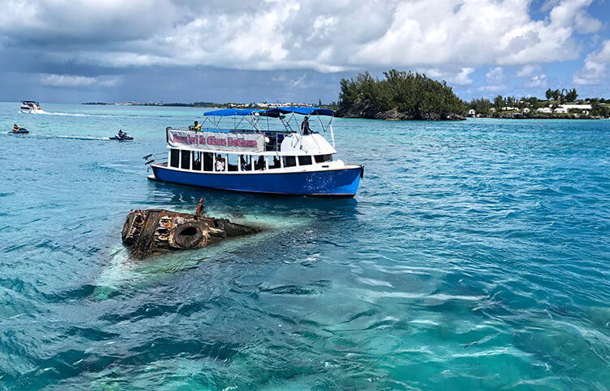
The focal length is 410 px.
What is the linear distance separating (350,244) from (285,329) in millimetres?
7362

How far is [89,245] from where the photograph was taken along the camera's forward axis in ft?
55.3

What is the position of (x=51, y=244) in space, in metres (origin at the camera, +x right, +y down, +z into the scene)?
(-10.54, 2.05, 17.06)

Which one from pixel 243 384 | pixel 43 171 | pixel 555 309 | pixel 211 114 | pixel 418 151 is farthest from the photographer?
pixel 418 151

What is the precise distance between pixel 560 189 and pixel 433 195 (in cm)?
920

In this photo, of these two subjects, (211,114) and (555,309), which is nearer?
(555,309)

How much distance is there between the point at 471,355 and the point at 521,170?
33514mm

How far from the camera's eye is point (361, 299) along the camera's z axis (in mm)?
12023

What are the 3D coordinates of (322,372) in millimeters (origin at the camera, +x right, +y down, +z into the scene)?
(368, 3725, 8641)

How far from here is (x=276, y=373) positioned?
28.4ft

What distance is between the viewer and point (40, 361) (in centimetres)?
924

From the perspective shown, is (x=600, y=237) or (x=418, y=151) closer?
(x=600, y=237)

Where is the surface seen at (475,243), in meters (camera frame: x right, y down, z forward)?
(7.07, 1.97, 17.02)

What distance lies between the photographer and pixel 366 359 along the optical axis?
914 cm

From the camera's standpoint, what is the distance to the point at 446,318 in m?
10.8

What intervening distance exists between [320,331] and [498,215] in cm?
1515

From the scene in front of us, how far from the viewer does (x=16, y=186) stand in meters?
29.3

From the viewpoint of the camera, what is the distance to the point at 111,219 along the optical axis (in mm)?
21031

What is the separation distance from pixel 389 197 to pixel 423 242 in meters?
9.53

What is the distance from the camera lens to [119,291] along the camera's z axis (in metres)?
12.5

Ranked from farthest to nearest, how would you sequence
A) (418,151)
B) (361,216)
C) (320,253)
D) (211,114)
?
(418,151) > (211,114) > (361,216) > (320,253)

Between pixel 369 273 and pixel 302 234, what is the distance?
5.27 m

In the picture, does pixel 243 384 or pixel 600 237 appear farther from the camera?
pixel 600 237
